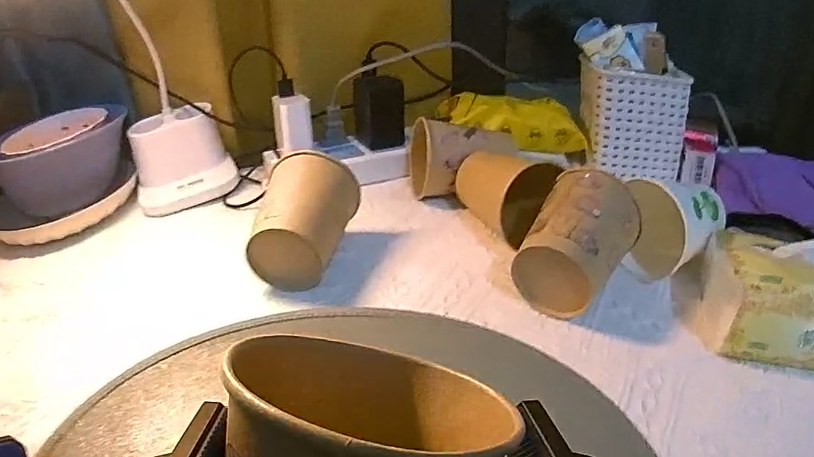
Operator: If y grows downward from the top of the photo, does the tan paper cup at [312, 193] have a bigger y than the tissue pack at [768, 308]?
Robot: No
Operator: Shifting my gaze from the tan paper cup at [312, 193] to the tissue pack at [768, 308] in this shot, do my eyes move left or right?
Robot: Right
Operator: Suppose a camera move to centre the white basket at [636, 114] is too large. Which side of centre will the white basket at [636, 114] end up on, right or left?
Robot: Left
Operator: If the box drawn around the tissue pack at [768, 308] is expanded until it covers the tan paper cup at [312, 193] too, which vertical edge of the box stays where it was, the left or right one?
Robot: Right
Operator: Does `assert z(the tissue pack at [768, 308]) >= z(the tan paper cup at [312, 193])` pass, with z the distance along the camera's optical axis?
Robot: No
Operator: If a background remover erased everything farther away than the nearer of the tan paper cup at [312, 193] and the tissue pack at [768, 308], would the tan paper cup at [312, 193] survive?
Robot: No
